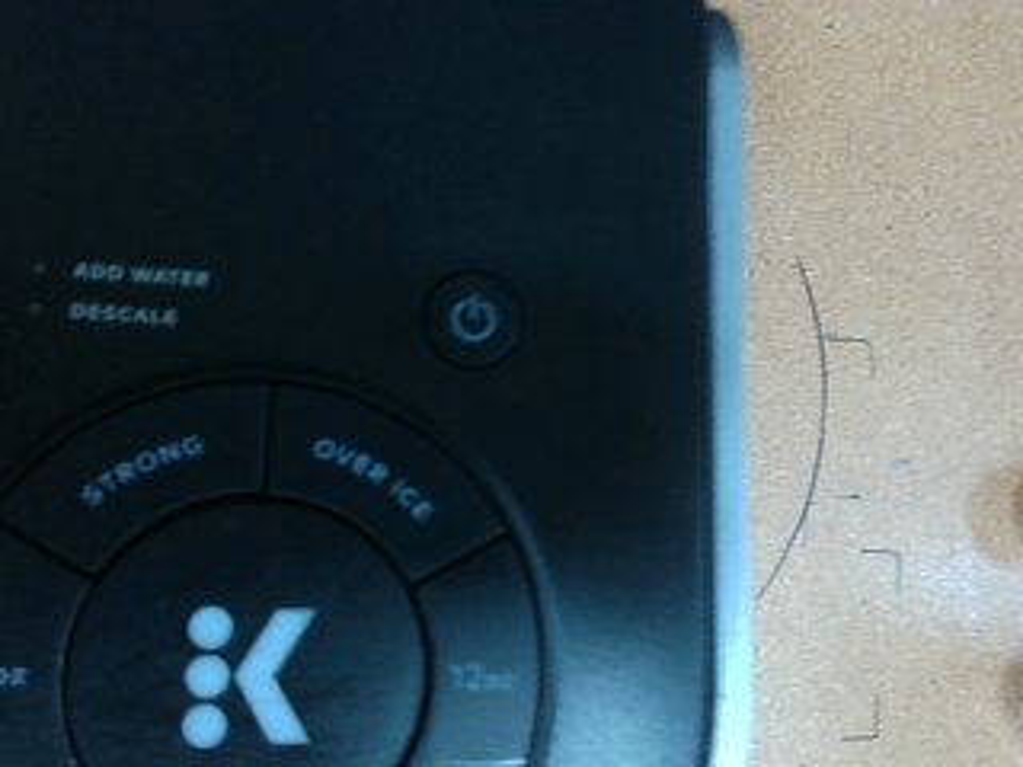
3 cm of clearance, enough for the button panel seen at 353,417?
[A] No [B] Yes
B
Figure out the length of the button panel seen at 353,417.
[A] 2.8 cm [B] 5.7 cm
A
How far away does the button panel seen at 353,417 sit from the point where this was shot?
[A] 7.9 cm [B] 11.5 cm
B
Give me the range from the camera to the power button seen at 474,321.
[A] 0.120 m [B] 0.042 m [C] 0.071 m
A
